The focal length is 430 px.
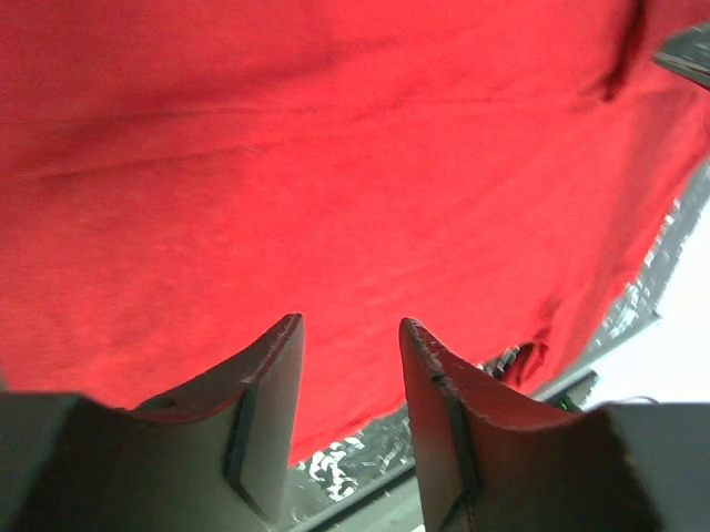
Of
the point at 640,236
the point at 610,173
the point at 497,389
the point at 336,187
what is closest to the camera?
the point at 497,389

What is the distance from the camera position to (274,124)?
7.71 inches

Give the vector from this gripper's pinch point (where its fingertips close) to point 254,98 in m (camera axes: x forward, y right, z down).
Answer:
(0.035, -0.042, -0.093)

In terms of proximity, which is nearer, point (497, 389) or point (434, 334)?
point (497, 389)

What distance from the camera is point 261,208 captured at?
21.6 centimetres

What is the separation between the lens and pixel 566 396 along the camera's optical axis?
24.34 inches

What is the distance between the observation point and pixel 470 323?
0.383 metres

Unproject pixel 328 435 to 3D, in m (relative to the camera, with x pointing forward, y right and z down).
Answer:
(0.341, -0.022, 0.130)

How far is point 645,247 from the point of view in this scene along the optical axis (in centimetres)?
51.8

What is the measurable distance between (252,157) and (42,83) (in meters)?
0.081

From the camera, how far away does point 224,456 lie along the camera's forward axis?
2.42 inches

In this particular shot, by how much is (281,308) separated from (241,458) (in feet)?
0.610

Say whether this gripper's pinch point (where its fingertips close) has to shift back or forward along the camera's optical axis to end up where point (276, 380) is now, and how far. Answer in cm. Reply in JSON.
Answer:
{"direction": "back", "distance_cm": 5.3}

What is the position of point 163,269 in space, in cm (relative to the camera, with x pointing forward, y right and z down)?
(20.2, -9.1, 0.0)

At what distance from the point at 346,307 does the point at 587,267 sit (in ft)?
1.029

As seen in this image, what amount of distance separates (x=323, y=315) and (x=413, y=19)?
0.567 feet

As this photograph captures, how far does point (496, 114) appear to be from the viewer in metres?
0.275

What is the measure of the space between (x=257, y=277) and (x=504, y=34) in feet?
0.643

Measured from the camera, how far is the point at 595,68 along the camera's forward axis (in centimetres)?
30.2

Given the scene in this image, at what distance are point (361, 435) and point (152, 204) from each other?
0.268 metres

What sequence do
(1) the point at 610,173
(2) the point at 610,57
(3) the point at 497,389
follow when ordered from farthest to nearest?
(1) the point at 610,173
(2) the point at 610,57
(3) the point at 497,389

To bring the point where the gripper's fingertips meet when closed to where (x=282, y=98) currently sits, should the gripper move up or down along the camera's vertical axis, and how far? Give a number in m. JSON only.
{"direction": "up", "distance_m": 0.096}

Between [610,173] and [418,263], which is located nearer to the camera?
[418,263]

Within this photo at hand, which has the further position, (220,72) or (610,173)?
(610,173)

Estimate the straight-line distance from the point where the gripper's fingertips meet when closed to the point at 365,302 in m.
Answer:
0.144

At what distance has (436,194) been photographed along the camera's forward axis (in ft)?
0.922

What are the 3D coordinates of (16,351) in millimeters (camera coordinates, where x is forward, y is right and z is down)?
(184, -146, 35)
